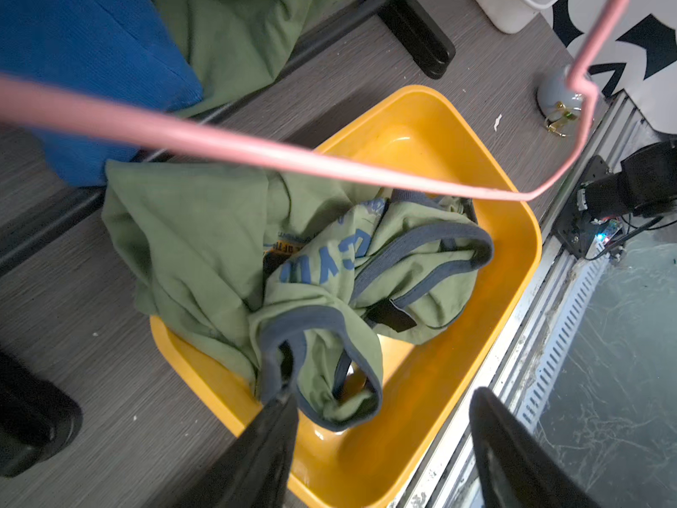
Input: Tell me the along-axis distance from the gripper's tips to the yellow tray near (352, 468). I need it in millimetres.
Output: 83
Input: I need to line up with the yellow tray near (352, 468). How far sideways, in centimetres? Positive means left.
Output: +2.4
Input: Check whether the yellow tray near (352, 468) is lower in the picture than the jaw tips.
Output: yes
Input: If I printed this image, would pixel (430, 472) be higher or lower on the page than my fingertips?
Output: lower
